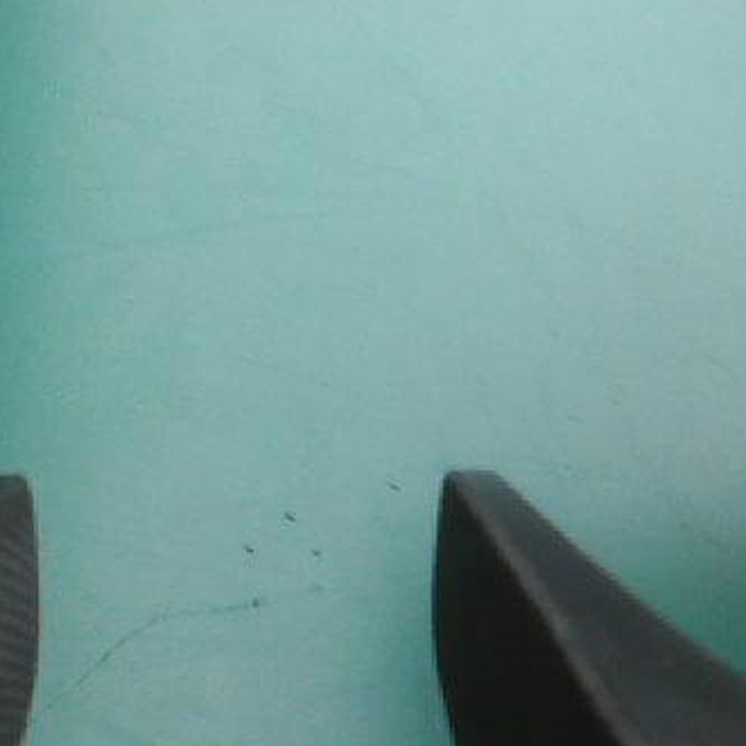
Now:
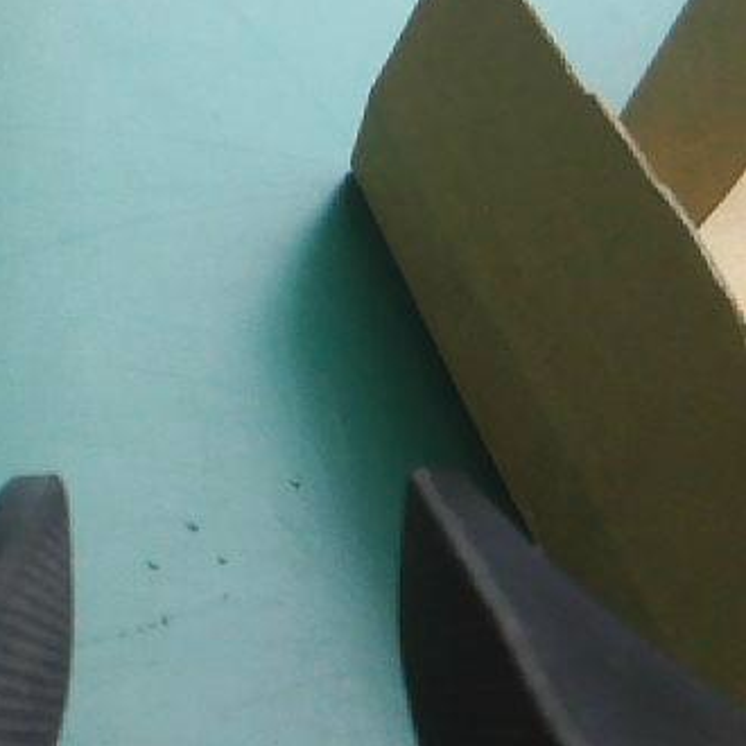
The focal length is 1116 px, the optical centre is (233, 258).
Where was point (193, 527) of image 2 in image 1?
[289, 517]
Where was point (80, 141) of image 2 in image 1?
[211, 139]
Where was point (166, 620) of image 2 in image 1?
[258, 602]
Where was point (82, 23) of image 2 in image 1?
[222, 30]
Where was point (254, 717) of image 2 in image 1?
[336, 707]
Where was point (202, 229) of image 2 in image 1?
[321, 234]
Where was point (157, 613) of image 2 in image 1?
[249, 594]
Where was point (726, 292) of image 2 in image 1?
moved
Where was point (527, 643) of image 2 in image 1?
on the gripper
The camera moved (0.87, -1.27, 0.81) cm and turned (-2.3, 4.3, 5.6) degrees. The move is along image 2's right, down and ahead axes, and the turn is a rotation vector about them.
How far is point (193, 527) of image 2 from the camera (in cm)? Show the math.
In image 1: (289, 517)
Lens distortion: small
Corrected for the turn = (289, 517) rotated by (2.3, -4.3, -5.6) degrees = (228, 467)
Disparity in y = 467 - 527 = -60 px
Pixels from centre = 467 - 258 = 209 px
Depth = (focal length × move down - pixels from centre × move ahead) / disparity = (1116 × (-1.27) - 209 × 0.81) / (-60) = (-1417.32 - 169.29) / (-60) = -1586.61 / (-60) = 26.4 cm
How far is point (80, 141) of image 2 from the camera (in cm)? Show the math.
In image 1: (211, 139)
Lens distortion: small
Corrected for the turn = (211, 139) rotated by (2.3, -4.3, -5.6) degrees = (113, 100)
Disparity in y = 100 - 141 = -41 px
Pixels from centre = 100 - 258 = -158 px
Depth = (focal length × move down - pixels from centre × move ahead) / disparity = (1116 × (-1.27) - (-158) × 0.81) / (-41) = (-1417.32 - (-127.98)) / (-41) = -1289.34 / (-41) = 31.4 cm
